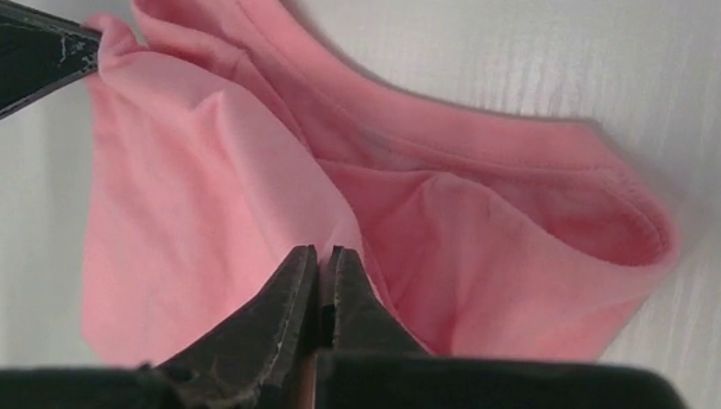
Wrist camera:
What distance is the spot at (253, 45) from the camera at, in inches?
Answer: About 9.6 in from the camera.
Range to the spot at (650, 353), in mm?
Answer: Somewhere near 186 mm.
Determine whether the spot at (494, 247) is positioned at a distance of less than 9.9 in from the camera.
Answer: Yes
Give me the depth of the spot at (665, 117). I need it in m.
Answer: I'd say 0.171 m.
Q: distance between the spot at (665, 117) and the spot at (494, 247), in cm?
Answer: I get 6.3 cm.
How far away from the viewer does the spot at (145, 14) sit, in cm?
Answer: The spot at (145, 14) sits about 25.8 cm away.
